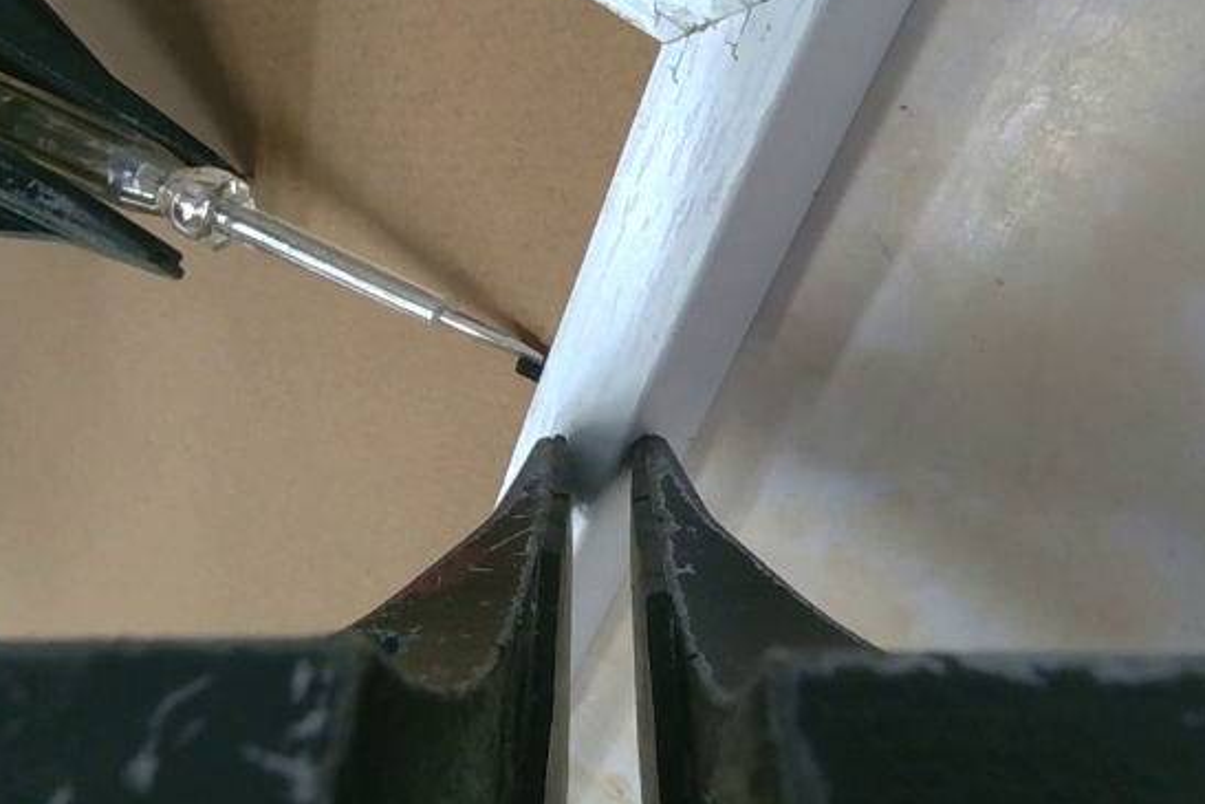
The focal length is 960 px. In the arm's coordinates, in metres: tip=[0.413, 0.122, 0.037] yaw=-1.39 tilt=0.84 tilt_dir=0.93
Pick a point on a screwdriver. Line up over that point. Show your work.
Screwdriver: at (93, 150)
Spot straight below the gripper: (688, 413)
Error right in the picture ~ -0.099 m
Error up in the picture ~ 0.043 m
Picture right, in the arm's axes = (cos(yaw), sin(yaw)) = (cos(-1.39), sin(-1.39)) = (0.180, -0.984)
Picture up, in the arm's axes = (-sin(yaw), cos(yaw)) = (0.984, 0.180)
Move = error right * picture right + error up * picture up = -0.099 * (0.180, -0.984) + 0.043 * (0.984, 0.180) = (0.024, 0.105) m
Target = tip + move = (0.413, 0.122) + (0.024, 0.105) = (0.437, 0.227) m
Distance to move = sqrt(0.024**2 + 0.105**2) = 0.108 m
Lined up already (within 0.02 m)? 0.108 >= 0.02, so no
